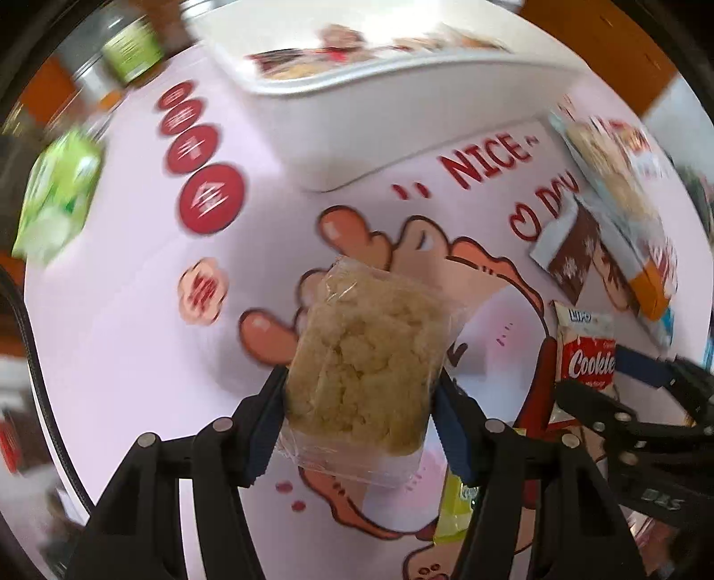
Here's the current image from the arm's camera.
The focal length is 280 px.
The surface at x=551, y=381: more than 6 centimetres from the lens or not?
yes
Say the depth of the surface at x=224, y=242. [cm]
15.3 centimetres
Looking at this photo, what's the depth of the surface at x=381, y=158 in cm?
14.3 centimetres
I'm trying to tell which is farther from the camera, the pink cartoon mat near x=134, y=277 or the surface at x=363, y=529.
the pink cartoon mat near x=134, y=277
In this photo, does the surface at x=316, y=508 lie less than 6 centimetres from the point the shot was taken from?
no
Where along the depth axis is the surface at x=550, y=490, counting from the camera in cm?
4.8 centimetres
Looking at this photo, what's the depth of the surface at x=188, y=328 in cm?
14.1 centimetres
